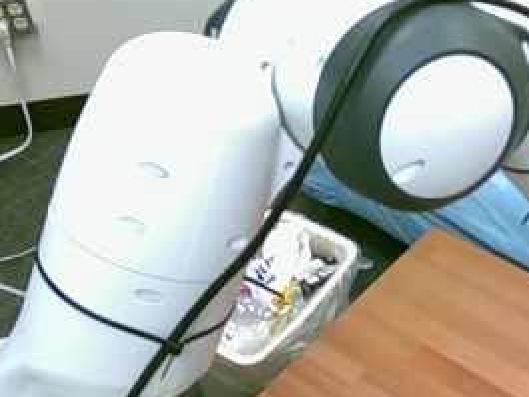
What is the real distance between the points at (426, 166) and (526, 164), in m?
0.155
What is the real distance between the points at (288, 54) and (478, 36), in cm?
9.9
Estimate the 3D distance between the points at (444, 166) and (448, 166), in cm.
0.2
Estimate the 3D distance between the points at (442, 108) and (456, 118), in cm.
0.8
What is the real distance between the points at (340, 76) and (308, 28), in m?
0.046
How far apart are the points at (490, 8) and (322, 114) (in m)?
0.126
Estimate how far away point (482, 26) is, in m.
0.371
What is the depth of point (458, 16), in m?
0.366
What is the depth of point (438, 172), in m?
0.369
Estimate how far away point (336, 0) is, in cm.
38.7
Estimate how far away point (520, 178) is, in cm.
52.0
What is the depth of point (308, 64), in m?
0.385
